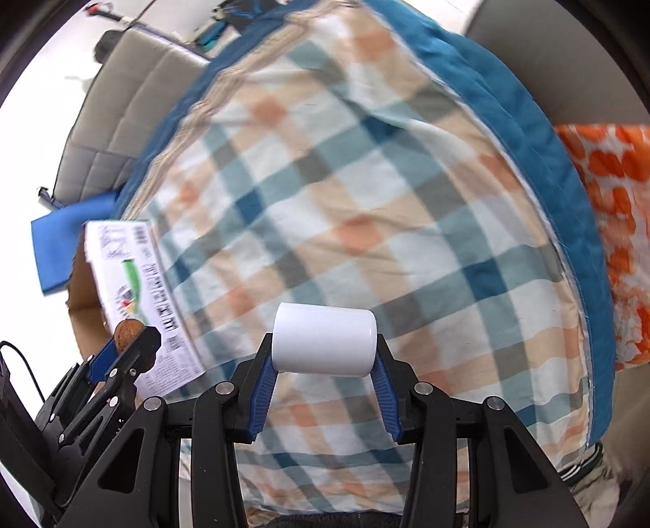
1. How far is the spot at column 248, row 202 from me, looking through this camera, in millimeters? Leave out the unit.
205
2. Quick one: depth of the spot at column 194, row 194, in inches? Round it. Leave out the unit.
9
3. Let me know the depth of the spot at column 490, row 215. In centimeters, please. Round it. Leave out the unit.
13
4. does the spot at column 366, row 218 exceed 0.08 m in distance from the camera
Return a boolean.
true
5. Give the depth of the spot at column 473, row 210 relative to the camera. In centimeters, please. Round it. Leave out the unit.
14
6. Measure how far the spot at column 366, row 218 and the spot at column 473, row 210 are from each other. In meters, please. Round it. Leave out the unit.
0.07
